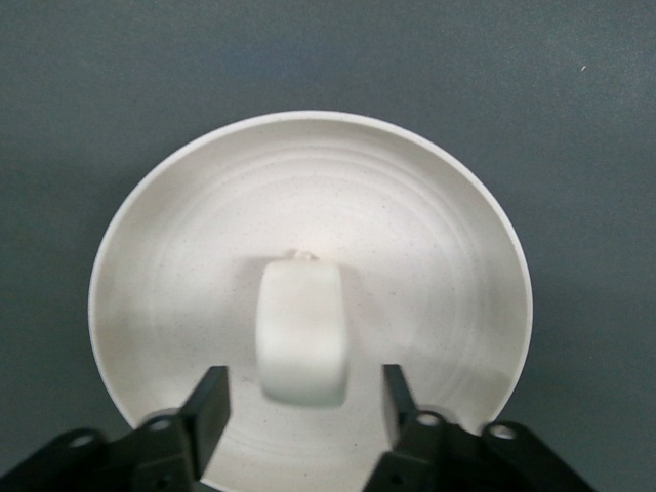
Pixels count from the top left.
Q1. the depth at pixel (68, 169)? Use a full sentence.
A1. The distance from the camera to pixel (68, 169) is 18.1cm.

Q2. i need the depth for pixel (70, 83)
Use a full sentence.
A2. Looking through the camera, pixel (70, 83) is about 17.0cm away.

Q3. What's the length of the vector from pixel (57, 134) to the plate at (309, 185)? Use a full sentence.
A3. The segment joining pixel (57, 134) and the plate at (309, 185) has a length of 11.5cm.

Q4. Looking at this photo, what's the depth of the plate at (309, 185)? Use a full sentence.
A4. The camera sees the plate at (309, 185) at a depth of 17.8cm.

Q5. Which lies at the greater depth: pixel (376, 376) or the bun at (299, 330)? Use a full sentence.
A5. When pixel (376, 376) and the bun at (299, 330) are compared by camera distance, the farther is pixel (376, 376).

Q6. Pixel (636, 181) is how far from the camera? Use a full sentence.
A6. The camera sees pixel (636, 181) at a depth of 18.8cm.

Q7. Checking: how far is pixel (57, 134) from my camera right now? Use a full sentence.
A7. Pixel (57, 134) appears at a camera distance of 17.6cm.

